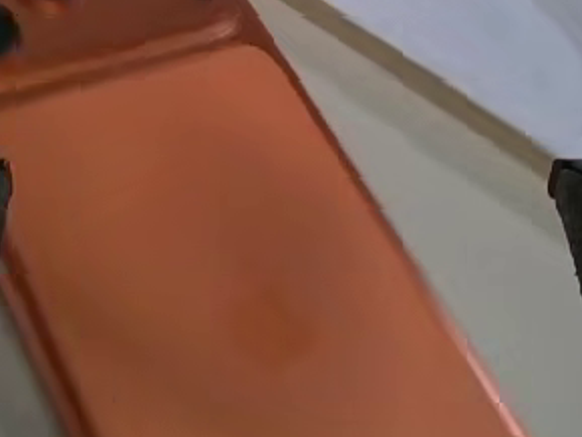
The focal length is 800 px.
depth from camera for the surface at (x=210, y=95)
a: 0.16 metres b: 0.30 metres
a: 0.16 metres
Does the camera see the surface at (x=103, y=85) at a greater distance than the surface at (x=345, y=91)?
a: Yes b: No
b: No
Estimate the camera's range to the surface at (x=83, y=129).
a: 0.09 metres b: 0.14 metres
b: 0.14 metres
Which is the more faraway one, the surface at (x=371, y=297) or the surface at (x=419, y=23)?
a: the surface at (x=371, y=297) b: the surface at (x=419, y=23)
b: the surface at (x=419, y=23)
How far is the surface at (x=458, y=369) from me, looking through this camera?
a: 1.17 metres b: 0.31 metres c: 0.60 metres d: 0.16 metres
d: 0.16 metres
